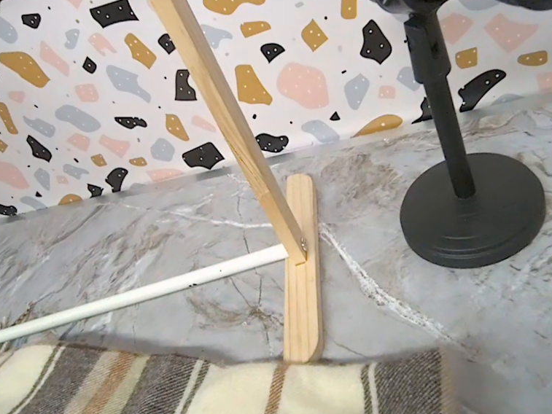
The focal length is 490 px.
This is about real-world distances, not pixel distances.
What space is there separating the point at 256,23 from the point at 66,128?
32.0 centimetres

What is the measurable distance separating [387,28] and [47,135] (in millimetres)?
484

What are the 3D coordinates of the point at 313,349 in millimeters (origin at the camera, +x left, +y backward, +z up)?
(-28, -359, -99)

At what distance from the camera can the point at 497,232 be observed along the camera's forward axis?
352 millimetres

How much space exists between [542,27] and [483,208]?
7.64 inches

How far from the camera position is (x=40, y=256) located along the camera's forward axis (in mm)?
666

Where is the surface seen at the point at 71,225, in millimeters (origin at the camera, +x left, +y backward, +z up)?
(285, -690, -26)

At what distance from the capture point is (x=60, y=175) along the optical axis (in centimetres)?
74.2

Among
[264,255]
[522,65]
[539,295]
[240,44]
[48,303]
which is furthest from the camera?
[48,303]

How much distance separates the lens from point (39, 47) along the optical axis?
0.607 m

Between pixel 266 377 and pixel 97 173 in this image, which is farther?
pixel 97 173

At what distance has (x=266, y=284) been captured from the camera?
441 mm

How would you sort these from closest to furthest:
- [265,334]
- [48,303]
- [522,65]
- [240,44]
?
[265,334]
[522,65]
[240,44]
[48,303]

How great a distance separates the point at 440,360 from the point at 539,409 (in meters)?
0.063

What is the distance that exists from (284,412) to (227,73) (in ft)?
1.224

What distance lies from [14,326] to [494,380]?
51.2 centimetres

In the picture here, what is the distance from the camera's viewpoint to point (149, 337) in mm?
460

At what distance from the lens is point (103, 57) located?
23.50 inches

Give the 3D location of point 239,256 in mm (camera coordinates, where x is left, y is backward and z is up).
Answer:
(36, -486, -46)

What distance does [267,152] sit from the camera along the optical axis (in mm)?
624

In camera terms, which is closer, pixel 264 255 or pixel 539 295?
pixel 539 295

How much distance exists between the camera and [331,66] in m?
0.531
